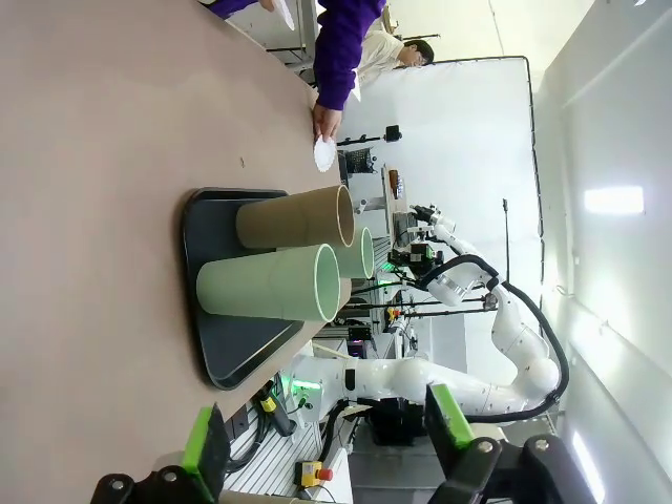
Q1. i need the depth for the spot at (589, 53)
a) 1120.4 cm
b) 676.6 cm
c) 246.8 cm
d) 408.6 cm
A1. c

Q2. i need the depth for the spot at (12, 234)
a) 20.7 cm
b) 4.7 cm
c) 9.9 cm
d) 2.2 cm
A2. a

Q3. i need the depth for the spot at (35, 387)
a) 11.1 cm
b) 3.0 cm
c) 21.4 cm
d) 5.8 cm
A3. c

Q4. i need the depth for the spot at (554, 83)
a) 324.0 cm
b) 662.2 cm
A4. a

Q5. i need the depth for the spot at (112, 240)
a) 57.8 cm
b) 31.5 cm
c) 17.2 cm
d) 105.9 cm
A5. b

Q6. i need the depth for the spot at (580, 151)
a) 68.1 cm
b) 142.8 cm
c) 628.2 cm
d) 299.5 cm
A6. d

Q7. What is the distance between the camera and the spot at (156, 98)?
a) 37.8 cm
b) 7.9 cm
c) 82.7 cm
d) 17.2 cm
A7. a

